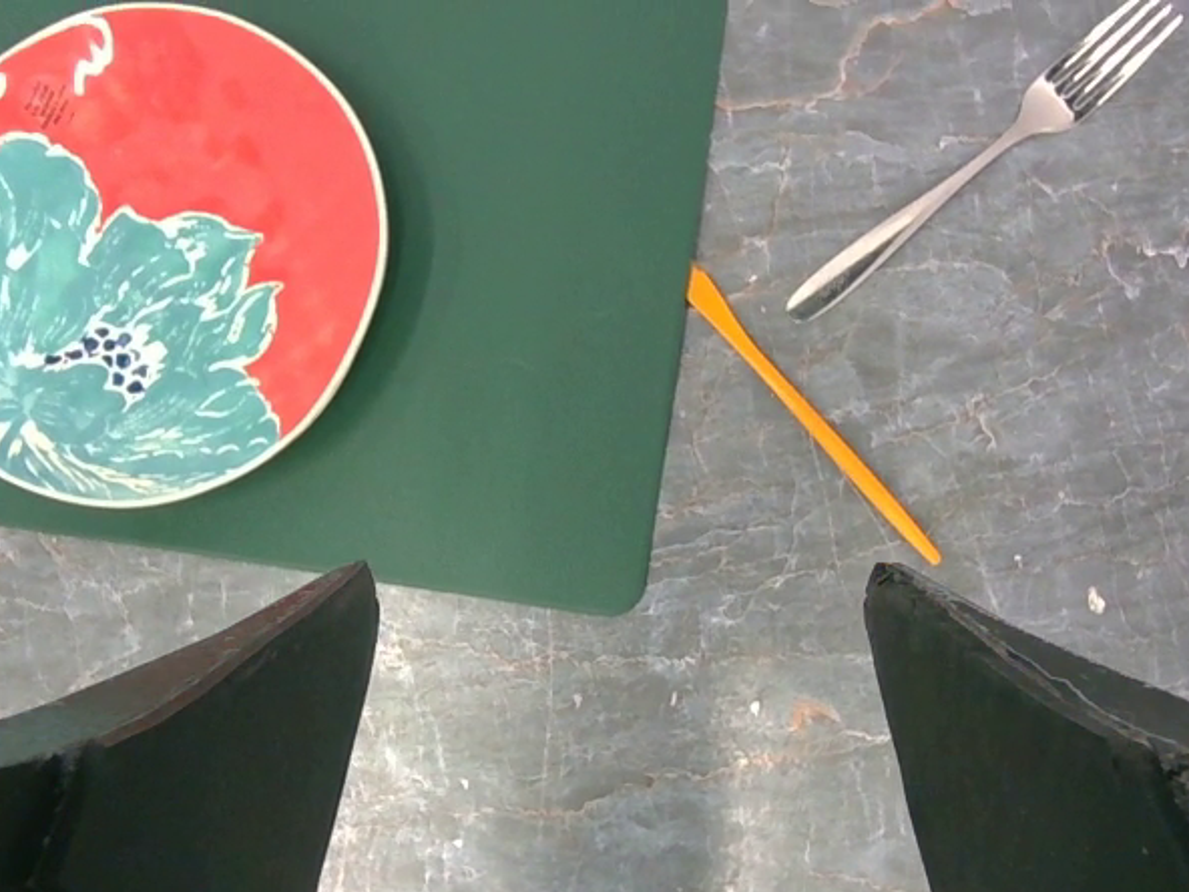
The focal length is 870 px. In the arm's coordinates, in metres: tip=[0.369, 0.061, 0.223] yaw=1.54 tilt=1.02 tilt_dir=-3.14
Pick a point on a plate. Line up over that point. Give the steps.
Plate: at (139, 240)
Spot straight below the gripper: (655, 593)
Error right in the image ≈ -0.224 m
Error up in the image ≈ 0.153 m
Image right, in the arm's axes = (cos(yaw), sin(yaw)) = (cos(1.54), sin(1.54)) = (0.031, 1.000)
Image up, in the arm's axes = (-sin(yaw), cos(yaw)) = (-1.000, 0.031)
Move = error right × image right + error up × image up = -0.224 × (0.031, 1.000) + 0.153 × (-1.000, 0.031) = (-0.160, -0.219) m
Goal = tip + move = (0.369, 0.061) + (-0.160, -0.219) = (0.209, -0.158) m
Distance to move = √((-0.160)² + (-0.219)²) = 0.271 m
Lined up already (within 0.02 m)? 0.271 ≥ 0.02, so no
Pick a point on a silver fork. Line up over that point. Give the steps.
Silver fork: at (1103, 61)
Spot straight below the gripper: (655, 593)
Error right in the image ≈ 0.196 m
Error up in the image ≈ 0.227 m
Image right, in the arm's axes = (cos(yaw), sin(yaw)) = (cos(1.54), sin(1.54)) = (0.031, 1.000)
Image up, in the arm's axes = (-sin(yaw), cos(yaw)) = (-1.000, 0.031)
Move = error right × image right + error up × image up = 0.196 × (0.031, 1.000) + 0.227 × (-1.000, 0.031) = (-0.221, 0.203) m
Goal = tip + move = (0.369, 0.061) + (-0.221, 0.203) = (0.148, 0.264) m
Distance to move = √((-0.221)² + 0.203²) = 0.300 m
Lined up already (within 0.02 m)? 0.300 ≥ 0.02, so no
